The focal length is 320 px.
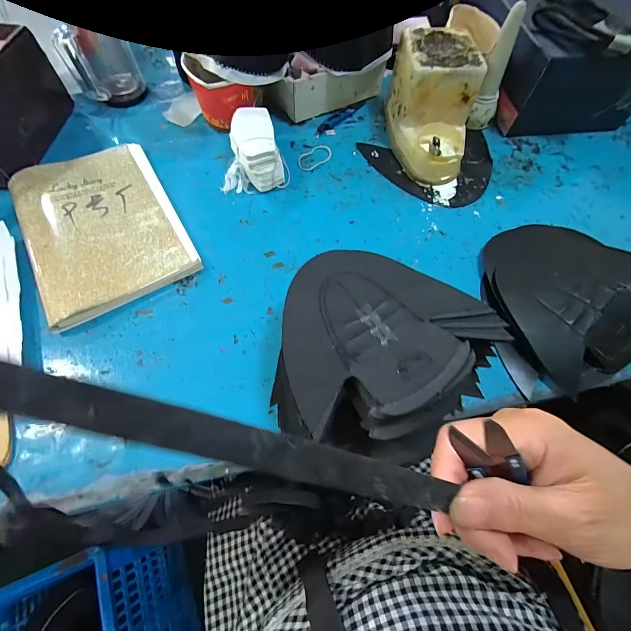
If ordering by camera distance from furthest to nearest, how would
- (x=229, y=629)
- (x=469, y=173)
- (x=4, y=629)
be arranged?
1. (x=4, y=629)
2. (x=469, y=173)
3. (x=229, y=629)

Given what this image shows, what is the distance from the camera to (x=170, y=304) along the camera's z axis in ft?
1.258

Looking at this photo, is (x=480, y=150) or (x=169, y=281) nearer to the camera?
(x=169, y=281)

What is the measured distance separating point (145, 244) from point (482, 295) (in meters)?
0.429

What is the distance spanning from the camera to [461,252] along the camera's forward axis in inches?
16.83

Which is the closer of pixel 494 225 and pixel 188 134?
pixel 494 225

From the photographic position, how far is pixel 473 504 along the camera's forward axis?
13.4 centimetres

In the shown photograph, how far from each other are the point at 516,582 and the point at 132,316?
469 millimetres

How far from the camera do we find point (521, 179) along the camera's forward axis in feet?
1.598

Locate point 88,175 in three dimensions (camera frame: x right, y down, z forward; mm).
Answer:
(-316, -195, 445)

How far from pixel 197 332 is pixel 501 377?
34.6 cm

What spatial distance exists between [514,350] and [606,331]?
0.097 m

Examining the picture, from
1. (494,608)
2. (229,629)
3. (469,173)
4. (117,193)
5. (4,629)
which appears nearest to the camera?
(494,608)

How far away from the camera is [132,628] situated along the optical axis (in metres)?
0.607

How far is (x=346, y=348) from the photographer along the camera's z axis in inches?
10.99

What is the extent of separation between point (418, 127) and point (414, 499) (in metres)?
0.496

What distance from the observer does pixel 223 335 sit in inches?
14.52

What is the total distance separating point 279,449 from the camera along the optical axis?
10.5 cm

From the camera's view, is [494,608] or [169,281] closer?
[494,608]

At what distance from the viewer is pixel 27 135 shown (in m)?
0.455

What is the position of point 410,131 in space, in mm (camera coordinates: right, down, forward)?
(139, -269, 467)

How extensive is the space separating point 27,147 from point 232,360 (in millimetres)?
440

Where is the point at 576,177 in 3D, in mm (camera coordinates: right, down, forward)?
(404, -214, 494)
